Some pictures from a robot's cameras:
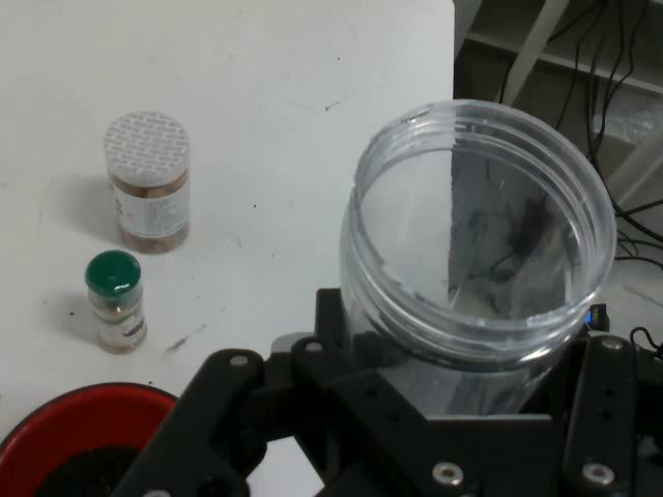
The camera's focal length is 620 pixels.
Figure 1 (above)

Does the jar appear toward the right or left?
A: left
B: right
A

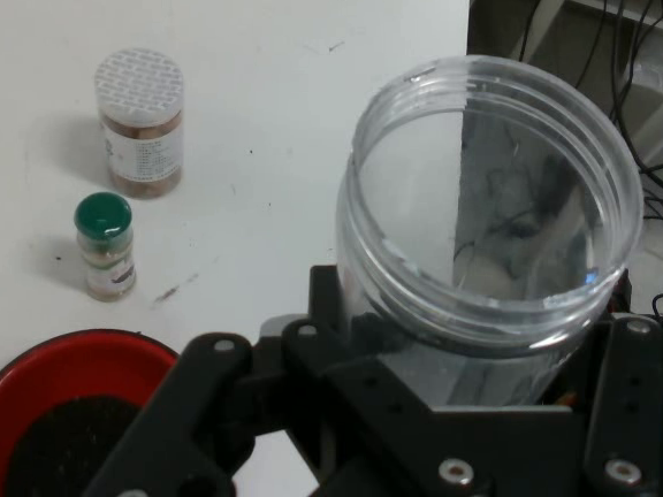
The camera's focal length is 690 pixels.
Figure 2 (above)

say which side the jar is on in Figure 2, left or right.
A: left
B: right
A

